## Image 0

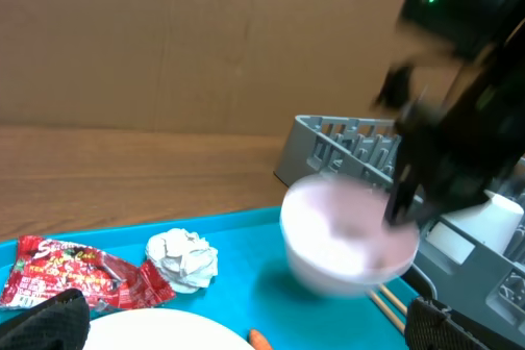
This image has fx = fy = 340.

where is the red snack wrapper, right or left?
left
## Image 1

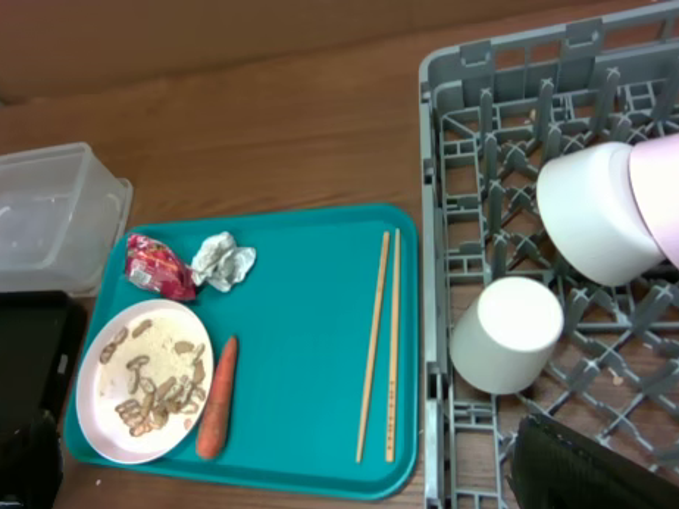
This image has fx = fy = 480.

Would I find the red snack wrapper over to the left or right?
left
